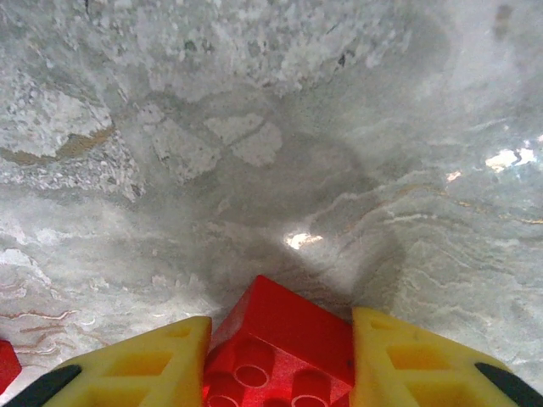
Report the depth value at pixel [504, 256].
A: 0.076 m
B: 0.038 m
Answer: A
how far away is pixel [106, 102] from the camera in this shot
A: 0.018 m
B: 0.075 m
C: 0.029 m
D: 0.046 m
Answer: B
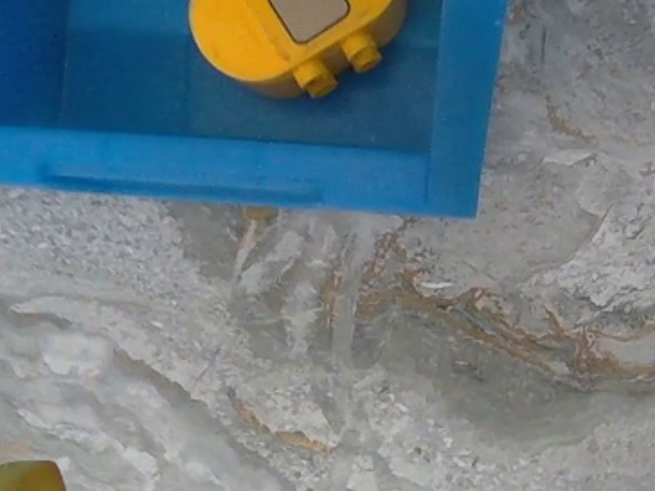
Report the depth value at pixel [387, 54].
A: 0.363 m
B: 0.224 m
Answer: B
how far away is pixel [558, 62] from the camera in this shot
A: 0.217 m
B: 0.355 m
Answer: A
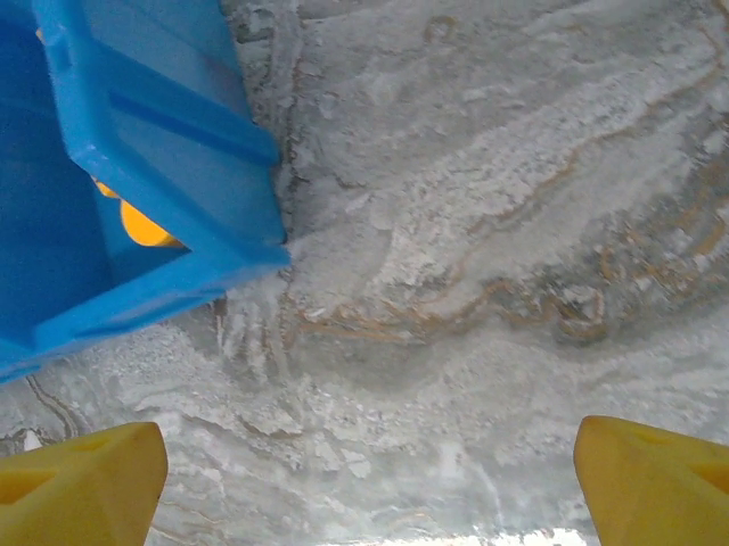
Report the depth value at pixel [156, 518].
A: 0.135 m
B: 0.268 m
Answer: B
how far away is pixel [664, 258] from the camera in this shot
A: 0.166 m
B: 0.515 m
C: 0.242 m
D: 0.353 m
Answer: A
